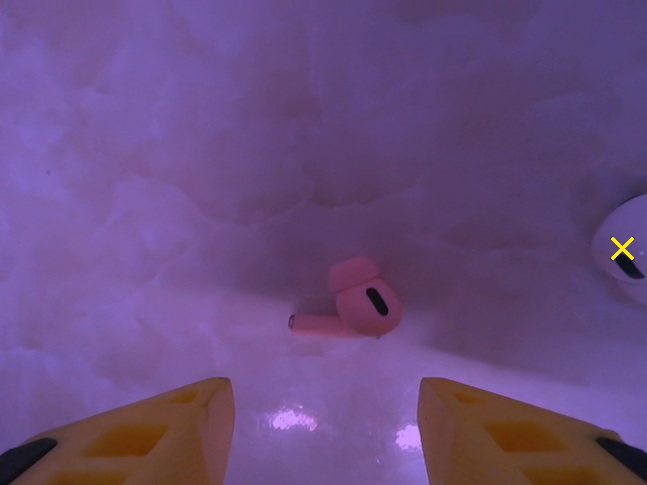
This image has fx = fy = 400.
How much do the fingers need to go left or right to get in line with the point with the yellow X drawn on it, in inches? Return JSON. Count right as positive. {"right_in": 2.4}
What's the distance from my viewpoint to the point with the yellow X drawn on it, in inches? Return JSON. {"answer_in": 3.2}
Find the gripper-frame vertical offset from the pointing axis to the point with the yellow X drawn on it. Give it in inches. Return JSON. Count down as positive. {"down_in": -1.4}
